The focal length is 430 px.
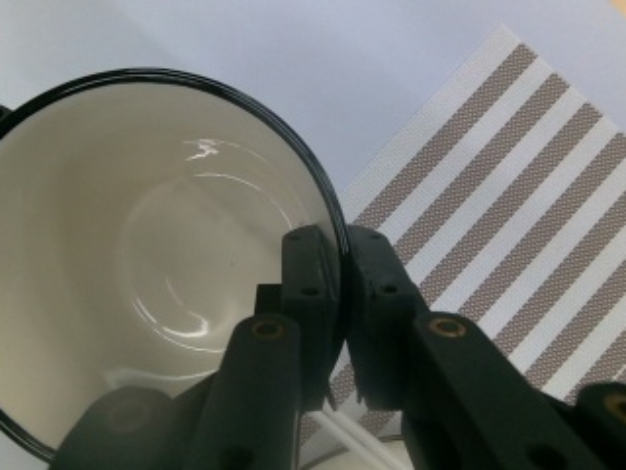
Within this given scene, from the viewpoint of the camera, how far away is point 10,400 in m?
0.074

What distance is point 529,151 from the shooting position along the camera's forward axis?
8.77 inches

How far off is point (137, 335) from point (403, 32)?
0.194m

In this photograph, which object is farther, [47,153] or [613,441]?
[47,153]

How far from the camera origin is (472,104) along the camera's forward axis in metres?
0.223

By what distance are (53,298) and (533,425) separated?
0.097 m

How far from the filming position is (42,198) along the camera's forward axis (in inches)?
3.48

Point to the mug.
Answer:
(122, 284)

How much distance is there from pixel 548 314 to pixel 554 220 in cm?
4.8

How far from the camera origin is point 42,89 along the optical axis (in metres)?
0.209

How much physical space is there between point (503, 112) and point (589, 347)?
12.6cm

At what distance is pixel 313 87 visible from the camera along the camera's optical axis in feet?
0.716

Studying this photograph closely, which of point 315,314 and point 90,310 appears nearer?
point 315,314

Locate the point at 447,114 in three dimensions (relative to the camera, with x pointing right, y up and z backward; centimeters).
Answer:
(6.9, 6.2, -22.1)

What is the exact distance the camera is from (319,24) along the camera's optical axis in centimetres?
22.1

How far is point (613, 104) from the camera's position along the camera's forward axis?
0.228 metres

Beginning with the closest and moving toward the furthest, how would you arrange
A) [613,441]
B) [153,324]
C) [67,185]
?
[613,441] < [67,185] < [153,324]

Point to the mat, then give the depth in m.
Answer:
[542, 226], 0.221 m

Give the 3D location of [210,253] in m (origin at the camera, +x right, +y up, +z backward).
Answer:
(-0.042, -0.008, -0.170)
